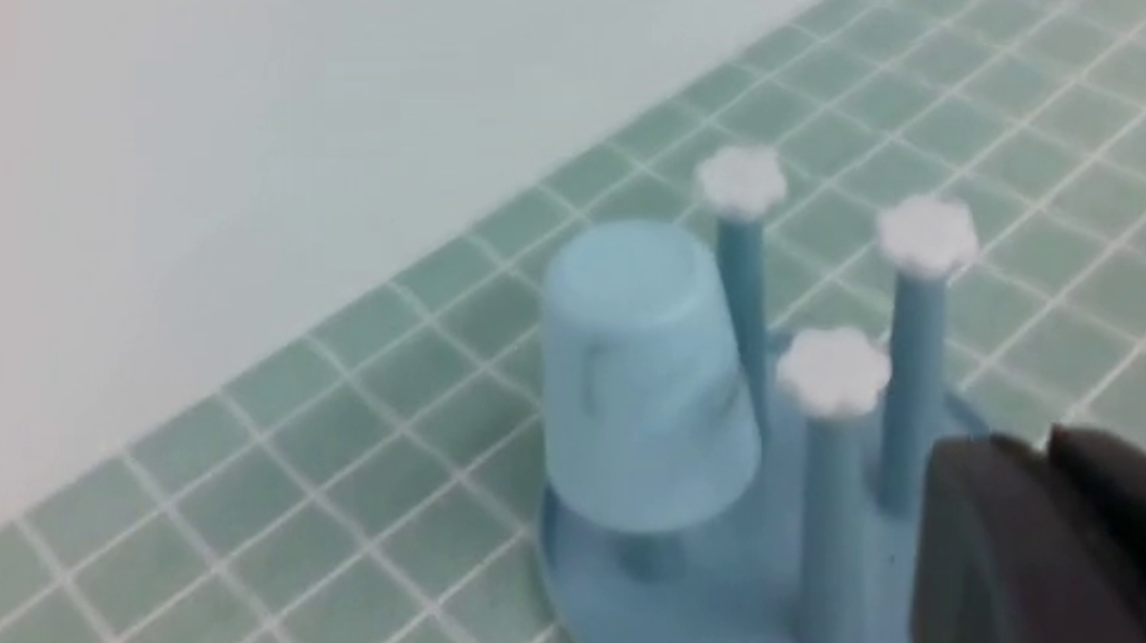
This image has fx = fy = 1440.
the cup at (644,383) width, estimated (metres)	0.066
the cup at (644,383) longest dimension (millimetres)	105
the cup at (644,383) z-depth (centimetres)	46.1
